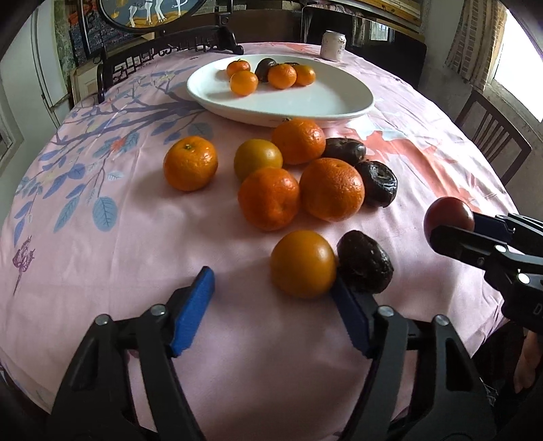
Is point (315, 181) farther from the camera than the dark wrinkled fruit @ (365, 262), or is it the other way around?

Point (315, 181)

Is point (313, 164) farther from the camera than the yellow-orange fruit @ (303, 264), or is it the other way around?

Point (313, 164)

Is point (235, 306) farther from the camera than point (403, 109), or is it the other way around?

Point (403, 109)

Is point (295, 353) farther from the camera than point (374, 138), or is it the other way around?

Point (374, 138)

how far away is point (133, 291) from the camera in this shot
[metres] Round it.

0.11 m

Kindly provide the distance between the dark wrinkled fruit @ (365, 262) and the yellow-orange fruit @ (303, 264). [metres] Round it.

0.03 m

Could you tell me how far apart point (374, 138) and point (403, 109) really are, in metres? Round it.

0.16 m

